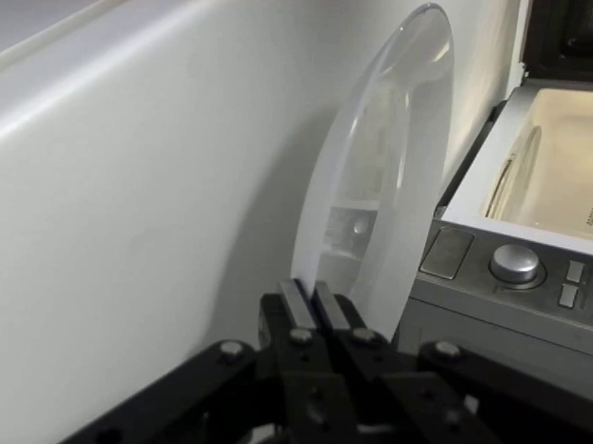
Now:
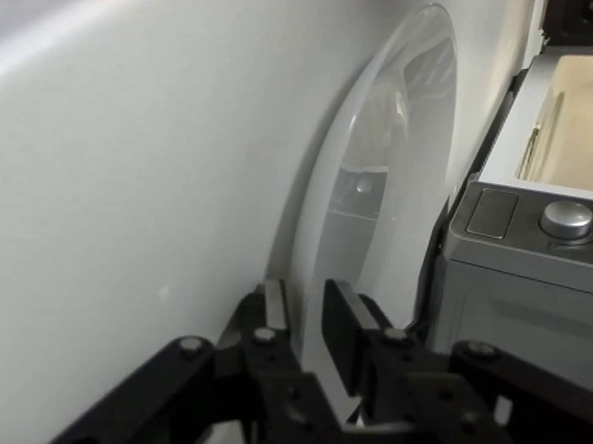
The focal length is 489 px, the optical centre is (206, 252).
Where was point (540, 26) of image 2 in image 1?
[520, 59]
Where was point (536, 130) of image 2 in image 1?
[509, 161]
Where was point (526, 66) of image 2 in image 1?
[506, 97]
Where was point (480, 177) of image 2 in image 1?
[444, 213]
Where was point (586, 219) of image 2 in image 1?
[532, 264]
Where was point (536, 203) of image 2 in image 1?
[489, 245]
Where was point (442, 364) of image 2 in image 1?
on the gripper
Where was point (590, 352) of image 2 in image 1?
hidden
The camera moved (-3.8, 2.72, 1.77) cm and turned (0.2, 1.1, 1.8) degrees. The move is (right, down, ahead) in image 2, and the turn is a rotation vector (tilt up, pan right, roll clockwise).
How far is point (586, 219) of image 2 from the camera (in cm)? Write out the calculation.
Same point in image 1: (532, 264)
Lens distortion: small
Without the rotation = (532, 264) rotated by (-0.2, -1.1, -1.8) degrees = (519, 256)
Shift in x = 519 - 586 = -67 px
Pixels from centre = 519 - 206 = 313 px
Depth = (focal length × move right - pixels from centre × move ahead) / shift = (489 × (-3.8) - 313 × 1.77) / (-67) = (-1858.2 - 554.01) / (-67) = -2412.21 / (-67) = 36.0 cm
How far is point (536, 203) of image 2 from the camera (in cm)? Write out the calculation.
Same point in image 1: (489, 245)
Lens distortion: small
Without the rotation = (489, 245) rotated by (-0.2, -1.1, -1.8) degrees = (476, 238)
Shift in x = 476 - 536 = -60 px
Pixels from centre = 476 - 206 = 270 px
Depth = (focal length × move right - pixels from centre × move ahead) / shift = (489 × (-3.8) - 270 × 1.77) / (-60) = (-1858.2 - 477.9) / (-60) = -2336.1 / (-60) = 38.9 cm
